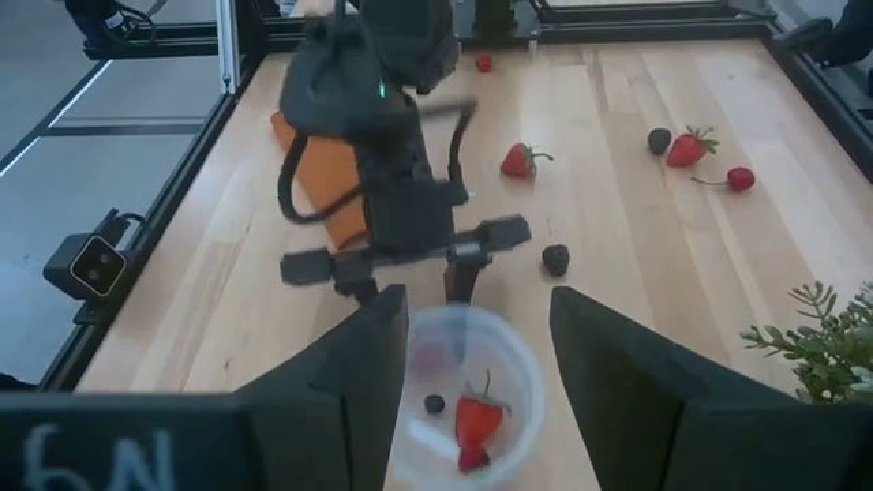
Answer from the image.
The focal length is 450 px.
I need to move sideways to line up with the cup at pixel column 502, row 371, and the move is 3.1 cm right.
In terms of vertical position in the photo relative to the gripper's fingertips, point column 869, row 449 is further down.
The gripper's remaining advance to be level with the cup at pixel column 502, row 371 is 14.2 cm.
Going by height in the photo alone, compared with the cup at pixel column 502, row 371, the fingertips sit higher.
